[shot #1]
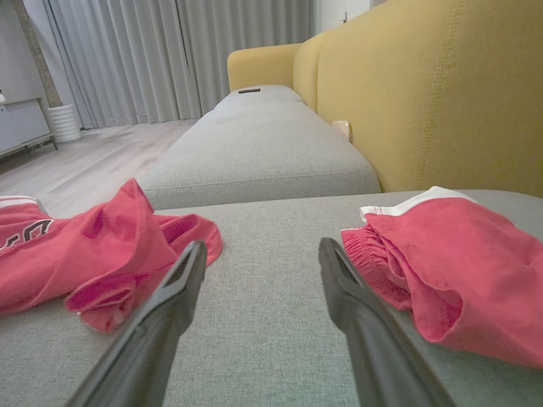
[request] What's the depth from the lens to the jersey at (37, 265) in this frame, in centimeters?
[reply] 21.5
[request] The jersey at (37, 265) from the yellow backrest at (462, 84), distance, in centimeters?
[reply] 60.5
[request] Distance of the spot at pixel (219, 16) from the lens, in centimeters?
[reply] 320.9
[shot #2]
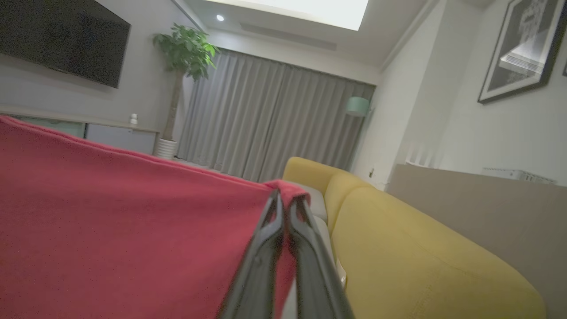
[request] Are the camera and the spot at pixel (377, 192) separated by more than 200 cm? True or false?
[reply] false
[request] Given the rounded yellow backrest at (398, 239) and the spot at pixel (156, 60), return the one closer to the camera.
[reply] rounded yellow backrest at (398, 239)
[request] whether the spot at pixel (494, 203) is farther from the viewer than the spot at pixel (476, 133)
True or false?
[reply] false
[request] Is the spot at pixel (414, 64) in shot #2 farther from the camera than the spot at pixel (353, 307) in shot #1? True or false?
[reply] true
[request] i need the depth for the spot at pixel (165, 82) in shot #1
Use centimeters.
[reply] 345.8
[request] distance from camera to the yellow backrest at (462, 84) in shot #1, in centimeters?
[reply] 46.3
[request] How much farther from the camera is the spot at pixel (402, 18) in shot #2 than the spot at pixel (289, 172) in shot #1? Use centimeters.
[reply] 165.1
